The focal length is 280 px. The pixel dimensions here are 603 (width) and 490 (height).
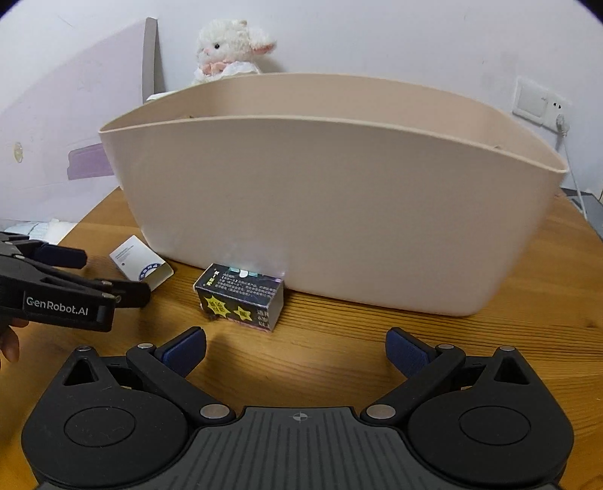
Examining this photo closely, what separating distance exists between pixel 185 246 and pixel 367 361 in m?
0.138

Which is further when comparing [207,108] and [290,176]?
[207,108]

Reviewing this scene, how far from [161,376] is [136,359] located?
14 millimetres

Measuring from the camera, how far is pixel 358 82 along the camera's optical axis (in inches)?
9.46

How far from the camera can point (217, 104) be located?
26.9 cm

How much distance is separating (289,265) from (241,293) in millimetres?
32

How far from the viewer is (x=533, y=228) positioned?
4.07 inches

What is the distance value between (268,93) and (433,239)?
25.1 centimetres

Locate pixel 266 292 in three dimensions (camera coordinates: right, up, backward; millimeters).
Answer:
(-20, -16, -162)

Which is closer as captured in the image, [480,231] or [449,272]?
[480,231]

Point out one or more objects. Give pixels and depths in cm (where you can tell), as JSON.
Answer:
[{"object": "beige tub", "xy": [339, 195], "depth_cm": 11.6}, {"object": "wall socket", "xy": [535, 103]}]

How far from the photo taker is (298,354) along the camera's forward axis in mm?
158

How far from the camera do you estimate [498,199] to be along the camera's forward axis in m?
0.095

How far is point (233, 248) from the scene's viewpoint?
16.3 cm

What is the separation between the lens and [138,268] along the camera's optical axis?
0.191 metres

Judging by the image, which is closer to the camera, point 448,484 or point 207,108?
point 448,484

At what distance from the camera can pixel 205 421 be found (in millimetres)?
54

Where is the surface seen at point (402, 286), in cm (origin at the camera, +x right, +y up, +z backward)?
(5.6, -1.2, -14.9)
